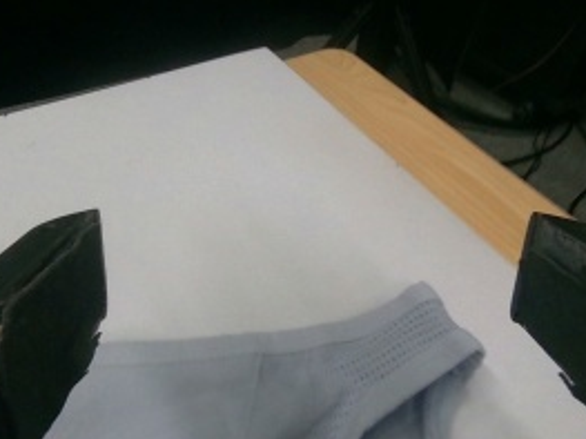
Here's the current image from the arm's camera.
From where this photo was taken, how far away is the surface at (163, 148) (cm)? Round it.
37
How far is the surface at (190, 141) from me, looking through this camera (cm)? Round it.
38
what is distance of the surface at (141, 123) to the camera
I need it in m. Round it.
0.39
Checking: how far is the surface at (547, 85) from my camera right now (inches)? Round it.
54
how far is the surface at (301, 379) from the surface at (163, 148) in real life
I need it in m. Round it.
0.22
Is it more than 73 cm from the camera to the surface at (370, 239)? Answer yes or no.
No.
